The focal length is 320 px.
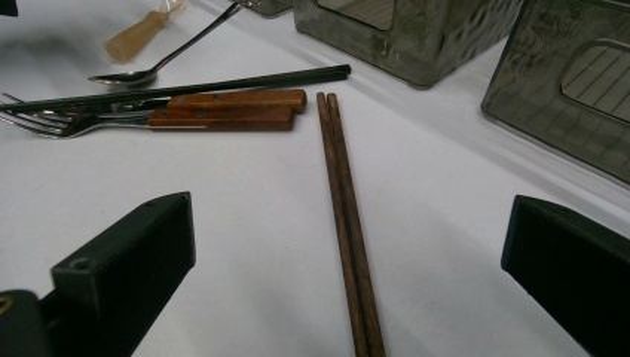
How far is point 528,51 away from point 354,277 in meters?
0.148

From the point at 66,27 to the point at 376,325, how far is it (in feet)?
1.398

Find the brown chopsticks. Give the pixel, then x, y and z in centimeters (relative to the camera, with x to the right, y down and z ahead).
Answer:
(345,223), at (1.5, 2.3, 16.2)

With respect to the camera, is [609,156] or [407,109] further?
[407,109]

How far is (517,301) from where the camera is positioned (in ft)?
0.440

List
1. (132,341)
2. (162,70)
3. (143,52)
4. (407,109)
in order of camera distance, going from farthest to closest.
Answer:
(143,52), (162,70), (407,109), (132,341)

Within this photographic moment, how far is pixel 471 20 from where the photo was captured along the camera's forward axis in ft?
0.713

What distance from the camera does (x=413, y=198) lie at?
172mm

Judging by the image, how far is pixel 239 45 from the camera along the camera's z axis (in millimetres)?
294

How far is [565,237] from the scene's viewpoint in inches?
2.89

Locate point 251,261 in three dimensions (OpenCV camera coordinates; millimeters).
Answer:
(-30, 39, 154)

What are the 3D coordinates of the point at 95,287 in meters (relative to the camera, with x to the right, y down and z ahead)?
(-0.037, 0.018, 0.054)

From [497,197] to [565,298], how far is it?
103 mm

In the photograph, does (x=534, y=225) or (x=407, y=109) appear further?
(x=407, y=109)

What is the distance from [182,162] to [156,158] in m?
0.019

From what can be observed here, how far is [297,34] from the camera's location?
0.986 feet

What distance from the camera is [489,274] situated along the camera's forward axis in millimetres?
142

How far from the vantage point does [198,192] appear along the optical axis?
0.602 ft
